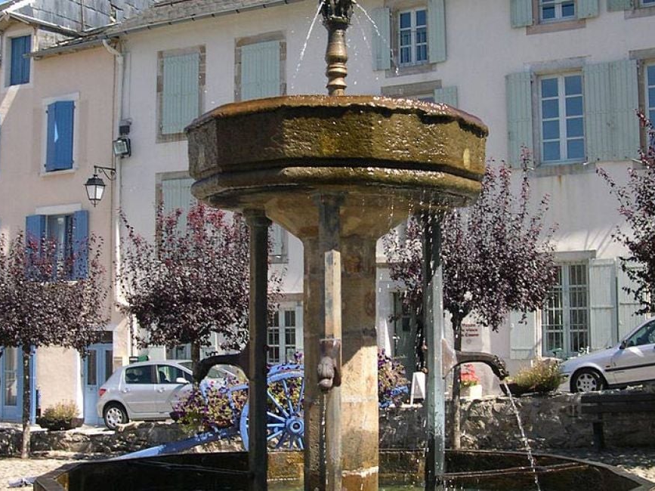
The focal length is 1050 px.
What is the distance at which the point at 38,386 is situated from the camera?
2271 cm

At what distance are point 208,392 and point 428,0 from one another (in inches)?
365

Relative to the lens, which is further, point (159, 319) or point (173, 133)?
point (173, 133)

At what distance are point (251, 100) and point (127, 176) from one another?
55.5 feet

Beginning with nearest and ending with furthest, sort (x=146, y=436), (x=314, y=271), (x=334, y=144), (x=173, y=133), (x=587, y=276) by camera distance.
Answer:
1. (x=334, y=144)
2. (x=314, y=271)
3. (x=146, y=436)
4. (x=587, y=276)
5. (x=173, y=133)

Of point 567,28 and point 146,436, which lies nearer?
point 146,436

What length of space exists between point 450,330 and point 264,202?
12381 mm

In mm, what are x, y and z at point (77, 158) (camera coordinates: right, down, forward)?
(-5348, -1866, 22493)

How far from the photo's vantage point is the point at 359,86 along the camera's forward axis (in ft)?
64.1

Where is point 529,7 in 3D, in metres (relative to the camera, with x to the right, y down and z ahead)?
(3.48, -4.11, 18.05)

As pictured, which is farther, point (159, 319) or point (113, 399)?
point (113, 399)

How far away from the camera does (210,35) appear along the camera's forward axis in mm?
21267

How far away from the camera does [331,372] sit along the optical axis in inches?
200

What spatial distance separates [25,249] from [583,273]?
9545mm

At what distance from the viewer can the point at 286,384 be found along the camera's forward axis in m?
10.9

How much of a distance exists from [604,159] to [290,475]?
1148 cm

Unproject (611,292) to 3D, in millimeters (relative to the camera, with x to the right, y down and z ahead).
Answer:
(4700, 781, 17284)

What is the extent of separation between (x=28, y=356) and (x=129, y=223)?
215 inches

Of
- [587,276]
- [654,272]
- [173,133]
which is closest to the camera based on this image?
[654,272]

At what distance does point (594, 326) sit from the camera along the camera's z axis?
57.0ft

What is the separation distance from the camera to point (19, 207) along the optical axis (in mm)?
23388

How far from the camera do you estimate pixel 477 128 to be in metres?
5.68

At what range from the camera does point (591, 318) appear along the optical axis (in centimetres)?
1741
